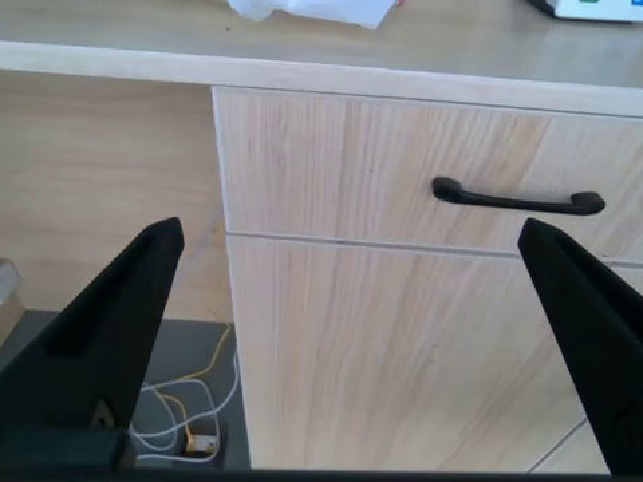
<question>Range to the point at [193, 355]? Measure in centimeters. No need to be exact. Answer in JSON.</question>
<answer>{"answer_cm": 117}</answer>
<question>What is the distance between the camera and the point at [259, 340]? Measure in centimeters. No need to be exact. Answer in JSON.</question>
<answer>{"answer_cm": 46}</answer>
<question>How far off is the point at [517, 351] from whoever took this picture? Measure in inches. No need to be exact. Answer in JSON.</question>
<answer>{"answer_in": 18}</answer>
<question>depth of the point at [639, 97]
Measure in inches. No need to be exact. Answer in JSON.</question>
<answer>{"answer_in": 11}</answer>
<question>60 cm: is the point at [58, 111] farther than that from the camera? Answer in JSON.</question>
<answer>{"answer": true}</answer>
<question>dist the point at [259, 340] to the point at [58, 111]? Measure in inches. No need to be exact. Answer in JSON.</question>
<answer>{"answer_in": 26}</answer>
